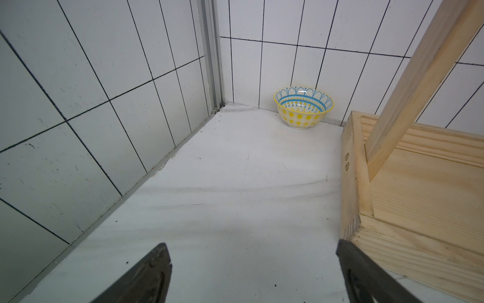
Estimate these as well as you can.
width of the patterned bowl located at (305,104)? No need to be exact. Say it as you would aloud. Eleven centimetres.
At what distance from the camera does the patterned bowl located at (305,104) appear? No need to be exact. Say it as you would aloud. Thirty-seven centimetres.
